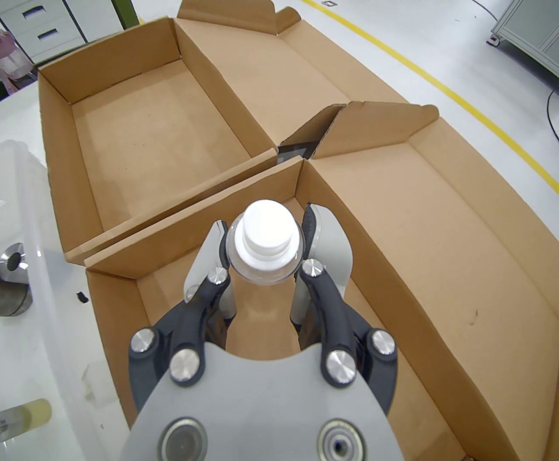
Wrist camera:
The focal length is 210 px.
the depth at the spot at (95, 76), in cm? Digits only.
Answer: 31.3
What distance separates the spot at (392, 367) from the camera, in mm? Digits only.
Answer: 63
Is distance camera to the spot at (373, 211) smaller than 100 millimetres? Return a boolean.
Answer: false
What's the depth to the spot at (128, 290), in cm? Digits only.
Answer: 20.1
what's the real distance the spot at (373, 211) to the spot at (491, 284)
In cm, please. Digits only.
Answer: 14.5
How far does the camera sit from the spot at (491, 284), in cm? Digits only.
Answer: 19.1
